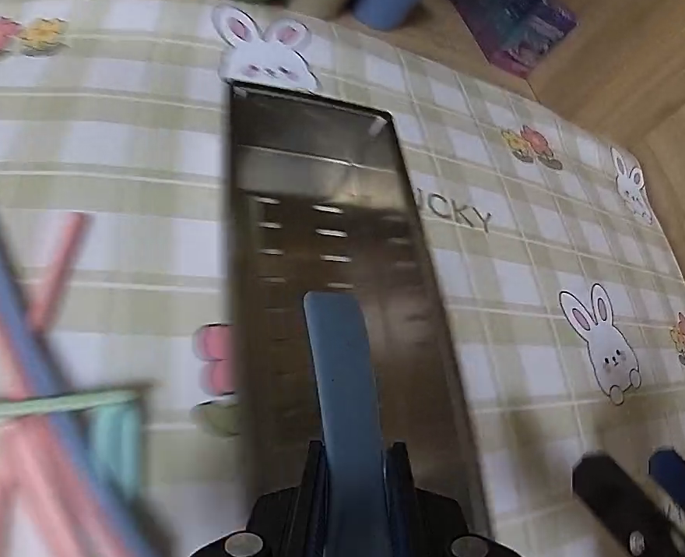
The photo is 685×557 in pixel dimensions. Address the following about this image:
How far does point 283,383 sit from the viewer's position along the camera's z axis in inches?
8.02

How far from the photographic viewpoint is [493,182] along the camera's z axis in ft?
1.155

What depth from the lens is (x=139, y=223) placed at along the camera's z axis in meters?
0.212

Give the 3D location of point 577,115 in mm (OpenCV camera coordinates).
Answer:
(266, -194, 484)

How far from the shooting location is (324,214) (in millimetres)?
261

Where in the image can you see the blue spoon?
[359,516]

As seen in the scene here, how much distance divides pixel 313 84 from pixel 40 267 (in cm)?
21.9

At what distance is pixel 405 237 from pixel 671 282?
1.251 ft

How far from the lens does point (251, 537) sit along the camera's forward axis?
76 millimetres

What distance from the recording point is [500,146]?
0.389 meters

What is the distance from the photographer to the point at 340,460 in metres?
0.110

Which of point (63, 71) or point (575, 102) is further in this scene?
point (575, 102)

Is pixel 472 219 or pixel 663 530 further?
pixel 472 219

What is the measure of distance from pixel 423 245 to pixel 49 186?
18.6 centimetres

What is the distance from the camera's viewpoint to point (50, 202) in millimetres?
198

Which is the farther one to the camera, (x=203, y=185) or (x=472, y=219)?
(x=472, y=219)

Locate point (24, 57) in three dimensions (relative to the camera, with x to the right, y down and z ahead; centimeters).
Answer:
(-20.0, -14.6, 23.2)

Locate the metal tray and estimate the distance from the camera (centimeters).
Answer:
(326, 179), 27.6 centimeters

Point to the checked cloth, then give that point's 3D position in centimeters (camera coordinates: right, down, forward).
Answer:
(514,297), at (11.1, 1.1, 29.6)

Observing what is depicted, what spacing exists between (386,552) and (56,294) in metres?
0.166
